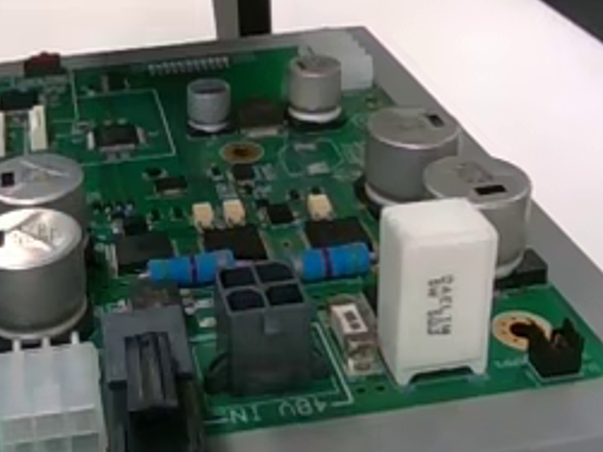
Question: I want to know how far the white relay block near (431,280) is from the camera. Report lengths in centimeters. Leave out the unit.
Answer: 13.2

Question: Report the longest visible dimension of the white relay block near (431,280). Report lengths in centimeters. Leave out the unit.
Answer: 2.5

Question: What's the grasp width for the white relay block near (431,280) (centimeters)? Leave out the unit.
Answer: 1.7

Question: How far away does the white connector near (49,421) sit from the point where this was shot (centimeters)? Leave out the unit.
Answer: 12.5

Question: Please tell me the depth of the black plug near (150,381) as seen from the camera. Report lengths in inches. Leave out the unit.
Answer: 4.9

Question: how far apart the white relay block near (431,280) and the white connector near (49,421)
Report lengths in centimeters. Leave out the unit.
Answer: 5.6

